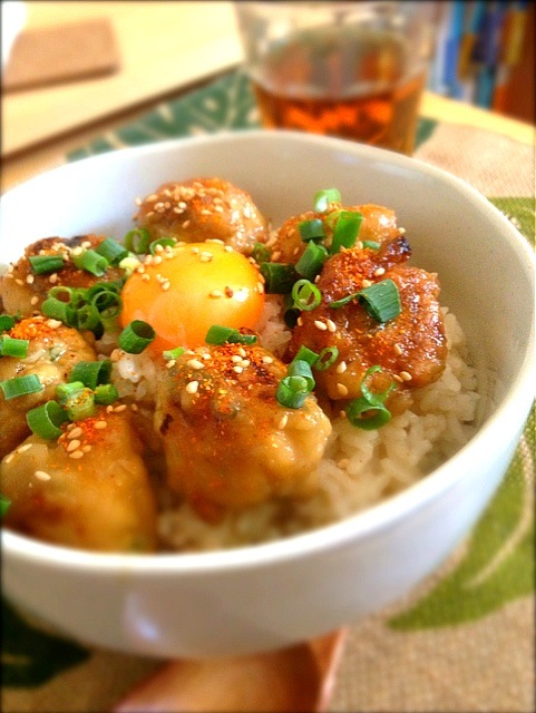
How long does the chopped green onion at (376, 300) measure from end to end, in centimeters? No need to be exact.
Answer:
2 cm
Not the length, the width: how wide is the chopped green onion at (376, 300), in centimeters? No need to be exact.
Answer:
1 cm
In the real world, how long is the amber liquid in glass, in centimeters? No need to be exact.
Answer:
8 cm
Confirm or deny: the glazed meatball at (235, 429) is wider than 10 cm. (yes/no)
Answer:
no
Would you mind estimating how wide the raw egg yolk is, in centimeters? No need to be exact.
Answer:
4 cm
